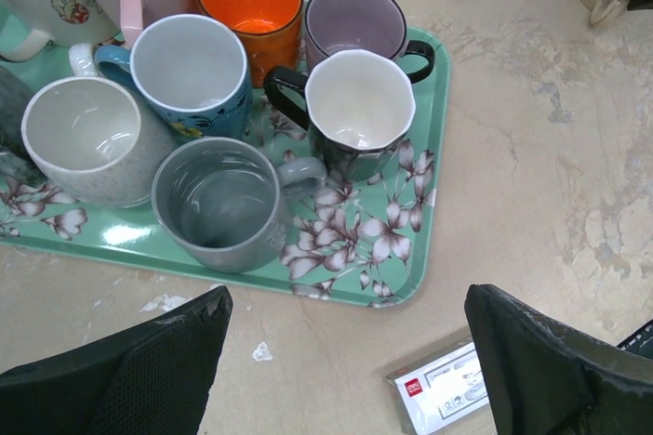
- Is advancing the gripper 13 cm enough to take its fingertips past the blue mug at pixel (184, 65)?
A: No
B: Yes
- A: No
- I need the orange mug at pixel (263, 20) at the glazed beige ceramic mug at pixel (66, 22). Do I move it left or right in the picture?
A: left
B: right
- A: left
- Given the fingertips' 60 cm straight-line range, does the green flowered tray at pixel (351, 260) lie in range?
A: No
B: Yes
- B: Yes
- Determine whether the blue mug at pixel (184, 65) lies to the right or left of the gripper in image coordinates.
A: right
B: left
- B: left
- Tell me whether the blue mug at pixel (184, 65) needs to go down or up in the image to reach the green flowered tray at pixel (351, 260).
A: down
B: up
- A: down
